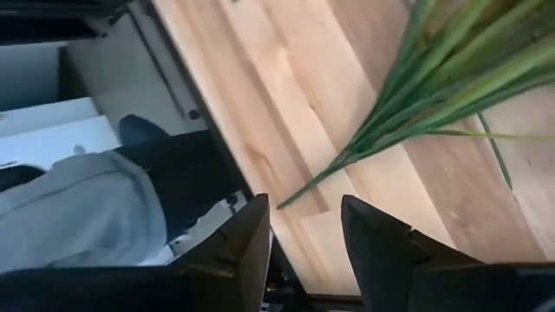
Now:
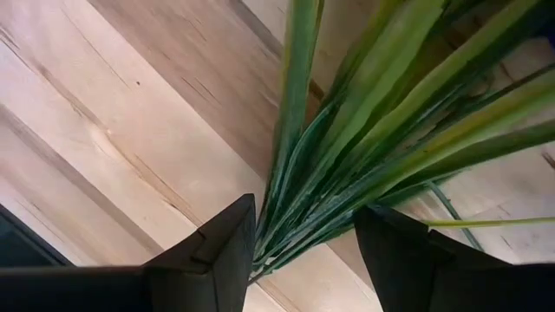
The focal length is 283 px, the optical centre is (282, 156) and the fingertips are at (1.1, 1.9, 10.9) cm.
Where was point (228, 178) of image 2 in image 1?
[353, 91]
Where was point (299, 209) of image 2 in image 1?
[390, 111]
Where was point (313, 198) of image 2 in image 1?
[406, 105]
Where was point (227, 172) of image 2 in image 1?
[354, 87]
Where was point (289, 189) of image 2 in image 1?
[388, 97]
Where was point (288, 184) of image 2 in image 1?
[389, 94]
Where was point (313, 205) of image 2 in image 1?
[405, 110]
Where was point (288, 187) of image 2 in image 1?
[388, 96]
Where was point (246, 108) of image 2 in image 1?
[381, 45]
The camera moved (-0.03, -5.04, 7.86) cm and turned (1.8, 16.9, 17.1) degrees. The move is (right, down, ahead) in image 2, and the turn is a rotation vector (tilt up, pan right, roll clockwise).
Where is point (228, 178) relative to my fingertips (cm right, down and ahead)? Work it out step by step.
Match in image 1: (353, 91)
Lens distortion: small
Without the rotation = (353, 91) rotated by (-1.8, -16.9, -17.1) degrees = (249, 96)
Shift in y = 96 - 178 = -82 px
Pixels from centre = 96 - 156 = -60 px
Depth = (focal length * move down - pixels from centre * move ahead) / shift = (283 * (-5.04) - (-60) * 7.86) / (-82) = (-1426.32 - (-471.6)) / (-82) = -954.72 / (-82) = 11.6 cm
Right of the camera = (x - centre x) * depth / focal length = (228 - 282) * 11.6 / 283 = -2.2 cm
Down from the camera = (y - centre y) * depth / focal length = (178 - 156) * 11.6 / 283 = 0.9 cm
Offset = (right, down, depth) - fingertips = (-2.2, 0.9, 11.6) - (1.1, 1.9, 10.9) = (-3.3, -1.0, 0.7) cm
If I closed now, would that point be between the fingertips? maybe
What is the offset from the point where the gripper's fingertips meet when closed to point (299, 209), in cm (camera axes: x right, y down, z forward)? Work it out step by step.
Match in image 1: (390, 111)
Lens distortion: small
Without the rotation = (390, 111) rotated by (-1.8, -16.9, -17.1) degrees = (287, 106)
Shift in y = 106 - 209 = -103 px
Pixels from centre = 106 - 156 = -50 px
Depth = (focal length * move down - pixels from centre * move ahead) / shift = (283 * (-5.04) - (-50) * 7.86) / (-103) = (-1426.32 - (-393)) / (-103) = -1033.32 / (-103) = 10.0 cm
Right of the camera = (x - centre x) * depth / focal length = (299 - 282) * 10.0 / 283 = 0.6 cm
Down from the camera = (y - centre y) * depth / focal length = (209 - 156) * 10.0 / 283 = 1.9 cm
Offset = (right, down, depth) - fingertips = (0.6, 1.9, 10.0) - (1.1, 1.9, 10.9) = (-0.5, 0.0, -0.9) cm
If I closed now, would that point be between the fingertips? yes
